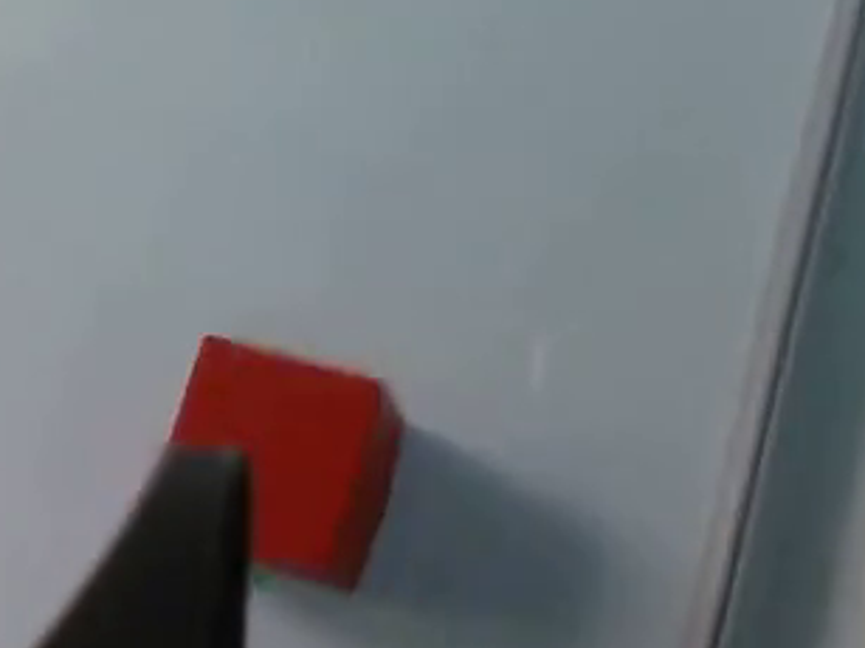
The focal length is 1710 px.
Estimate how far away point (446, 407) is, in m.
0.479
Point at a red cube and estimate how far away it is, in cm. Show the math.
Location: (300, 457)
Edges: (255, 560), (307, 361)
Apparent size = sqrt((307 - 255)^2 + (560 - 361)^2) = 206 px
Physical size: about 5.0 cm
Distance = focal length * physical size / apparent size = 1710 * 5.0 / 206 = 41.5 cm
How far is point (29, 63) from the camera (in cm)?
55.3
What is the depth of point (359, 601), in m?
0.460
